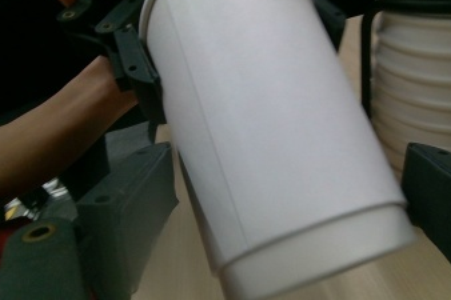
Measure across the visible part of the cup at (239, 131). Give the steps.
Real span ≈ 5.5 cm
Edge pixels: (177, 150), (355, 98)
Span in the image = √((355 − 177)² + (150 − 98)²) = 185 px
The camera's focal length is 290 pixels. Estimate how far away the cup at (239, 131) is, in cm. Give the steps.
Distance from the camera = focal length × real span ÷ span in the image = 290 × 5.5 ÷ 185 = 8.6 cm
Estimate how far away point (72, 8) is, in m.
0.138
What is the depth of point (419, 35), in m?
0.132
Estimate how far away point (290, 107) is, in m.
0.085
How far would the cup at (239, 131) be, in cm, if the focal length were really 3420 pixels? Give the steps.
Distance from the camera = focal length × real span ÷ span in the image = 3420 × 5.5 ÷ 185 = 101.7 cm
